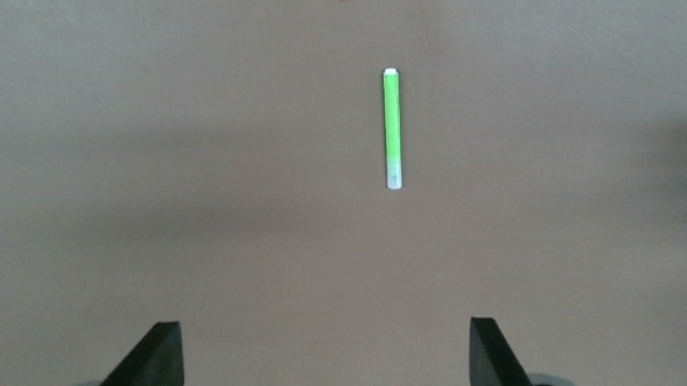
to reach the green pen @ (390, 127) the gripper should move how much each direction in its frame
right: 44 mm, up: 49 mm and forward: 375 mm
